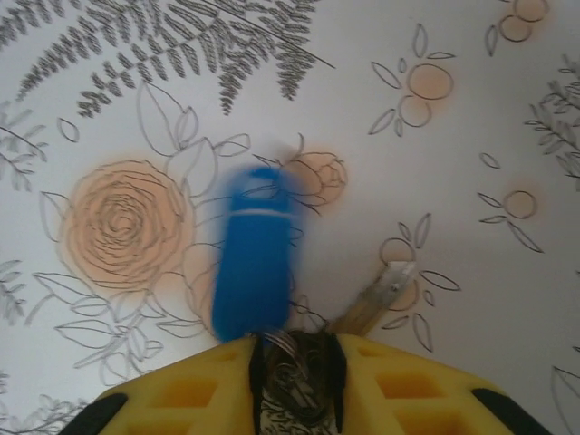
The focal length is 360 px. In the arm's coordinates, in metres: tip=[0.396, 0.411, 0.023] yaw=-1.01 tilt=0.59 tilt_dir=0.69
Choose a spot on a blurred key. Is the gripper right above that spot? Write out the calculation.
Blurred key: at (254, 259)
Going straight down, the gripper lands at: (298, 349)
Gap right in the image ≈ -0.011 m
Gap up in the image ≈ 0.025 m
Image right, in the arm's axes = (cos(yaw), sin(yaw)) = (cos(-1.01), sin(-1.01)) = (0.532, -0.847)
Image up, in the arm's axes = (-sin(yaw), cos(yaw)) = (0.847, 0.532)
Move = gap right · image right + gap up · image up = -0.011 · (0.532, -0.847) + 0.025 · (0.847, 0.532) = (0.015, 0.023) m
Target = tip + move = (0.396, 0.411) + (0.015, 0.023) = (0.411, 0.434) m
Distance to move = √(0.015² + 0.023²) = 0.027 m
Lined up (within 0.02 m)? 0.027 ≥ 0.02, so no
